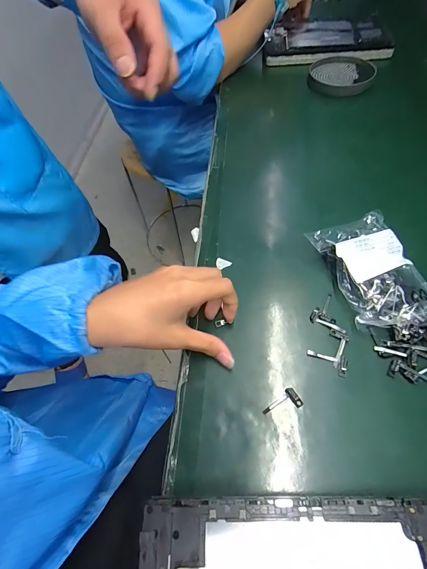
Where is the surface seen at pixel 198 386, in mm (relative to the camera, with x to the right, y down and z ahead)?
(-14, 96, 275)

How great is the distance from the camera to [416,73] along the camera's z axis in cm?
53.2

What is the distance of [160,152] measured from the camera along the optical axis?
77.9cm

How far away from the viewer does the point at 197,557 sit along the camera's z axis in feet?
0.633

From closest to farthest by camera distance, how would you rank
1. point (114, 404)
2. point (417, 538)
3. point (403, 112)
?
point (417, 538) < point (114, 404) < point (403, 112)

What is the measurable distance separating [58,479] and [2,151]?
1.466ft

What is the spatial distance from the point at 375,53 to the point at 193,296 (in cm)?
64.7

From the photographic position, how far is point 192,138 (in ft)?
2.432

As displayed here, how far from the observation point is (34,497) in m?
0.199

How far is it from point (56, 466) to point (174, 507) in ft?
0.289

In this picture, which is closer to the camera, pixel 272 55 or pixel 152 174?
pixel 272 55

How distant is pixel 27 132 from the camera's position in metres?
0.486

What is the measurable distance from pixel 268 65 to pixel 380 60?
0.710 ft

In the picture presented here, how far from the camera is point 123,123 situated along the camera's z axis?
0.744m

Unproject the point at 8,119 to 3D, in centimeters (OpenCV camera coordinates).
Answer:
(-31.3, -25.2, 44.7)

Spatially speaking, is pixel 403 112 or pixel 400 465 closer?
pixel 400 465

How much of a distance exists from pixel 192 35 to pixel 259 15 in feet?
0.569

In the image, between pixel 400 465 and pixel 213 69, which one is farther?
pixel 213 69

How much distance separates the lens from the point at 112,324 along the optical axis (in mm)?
243

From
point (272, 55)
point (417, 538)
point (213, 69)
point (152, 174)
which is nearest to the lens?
point (417, 538)

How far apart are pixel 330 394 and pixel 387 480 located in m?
0.071

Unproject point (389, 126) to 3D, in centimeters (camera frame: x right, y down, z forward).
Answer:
(27.7, -24.9, 46.1)

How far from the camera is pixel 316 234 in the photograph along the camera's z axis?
0.324 metres
